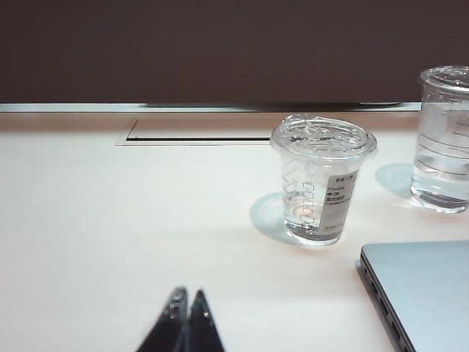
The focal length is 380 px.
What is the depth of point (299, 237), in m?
0.38
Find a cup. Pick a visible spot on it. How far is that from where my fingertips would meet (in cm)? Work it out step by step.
Where the fingertips would meet: pixel (190, 304), depth ≈ 9.5 cm
Cup: pixel (322, 181), depth ≈ 34.1 cm
Forward = object depth - fingertip depth = 34.1 - 9.5 = 24.6 cm
Right of the fingertips ≈ 9.3 cm
Down from the fingertips ≈ -1.1 cm
Straight-line distance = √(forward² + right² + down²) = √(24.6² + 9.3² + (-1.1)²) = 26.3 cm
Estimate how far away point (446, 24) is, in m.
0.66
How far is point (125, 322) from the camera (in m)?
0.30
